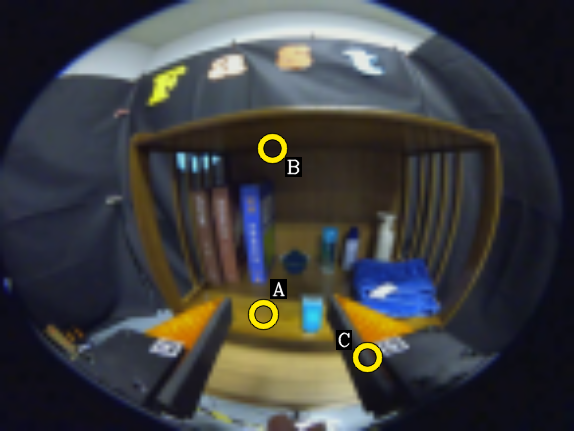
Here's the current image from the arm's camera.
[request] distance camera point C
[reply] Around 2.3 in
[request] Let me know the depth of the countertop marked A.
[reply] Around 13.5 in
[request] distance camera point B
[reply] Around 18.6 in
